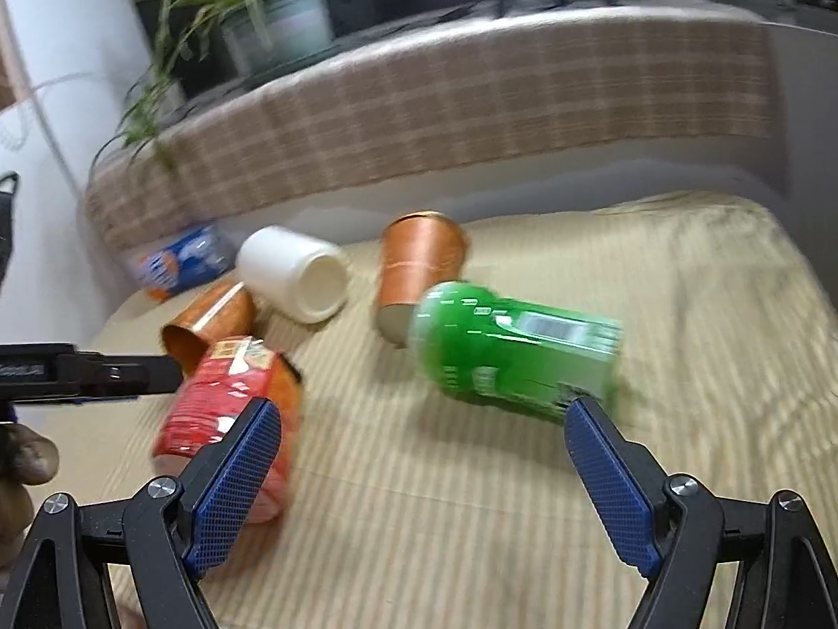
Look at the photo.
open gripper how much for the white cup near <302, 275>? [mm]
My estimate is 68mm.
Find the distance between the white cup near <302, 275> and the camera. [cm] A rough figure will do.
32cm or so.
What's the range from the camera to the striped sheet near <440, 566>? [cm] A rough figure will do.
Maybe 18cm.
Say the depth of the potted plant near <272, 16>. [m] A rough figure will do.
I'd estimate 0.40m.
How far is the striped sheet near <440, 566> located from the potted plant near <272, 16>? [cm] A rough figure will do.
Straight line: 56cm.
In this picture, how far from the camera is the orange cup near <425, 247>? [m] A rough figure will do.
Its depth is about 0.30m.
